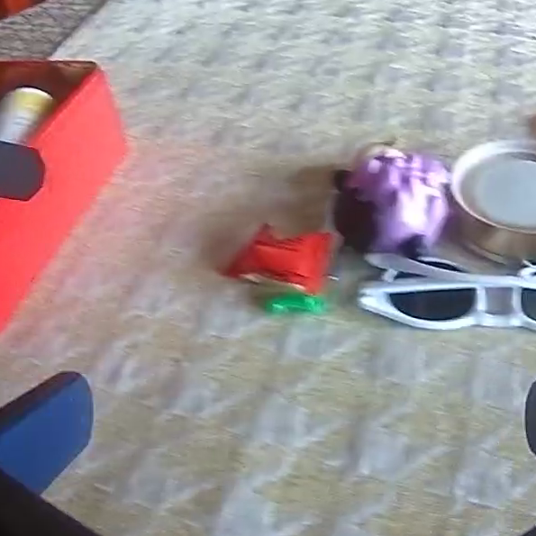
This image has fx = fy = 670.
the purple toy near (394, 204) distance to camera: 30.4 centimeters.
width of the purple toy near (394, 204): 5.3 centimeters.
